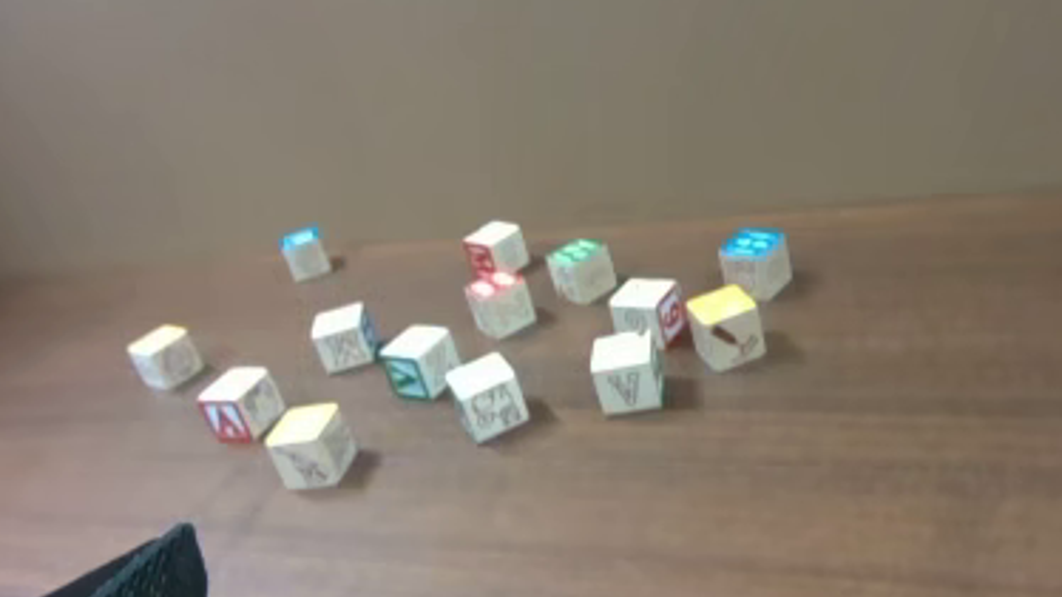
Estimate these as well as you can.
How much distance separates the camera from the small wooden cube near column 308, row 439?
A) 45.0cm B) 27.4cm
A
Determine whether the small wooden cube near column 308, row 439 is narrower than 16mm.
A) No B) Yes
A
